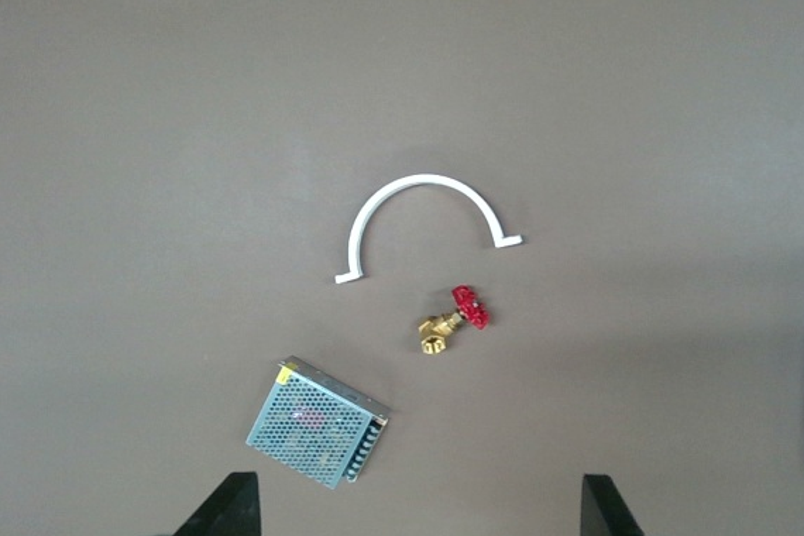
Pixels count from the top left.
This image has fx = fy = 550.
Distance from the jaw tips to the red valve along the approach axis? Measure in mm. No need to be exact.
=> About 391 mm
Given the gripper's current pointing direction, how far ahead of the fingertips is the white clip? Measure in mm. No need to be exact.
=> About 417 mm
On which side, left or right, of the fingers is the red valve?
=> Right
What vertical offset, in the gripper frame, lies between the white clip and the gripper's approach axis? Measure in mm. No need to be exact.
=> 149 mm up
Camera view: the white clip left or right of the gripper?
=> Left
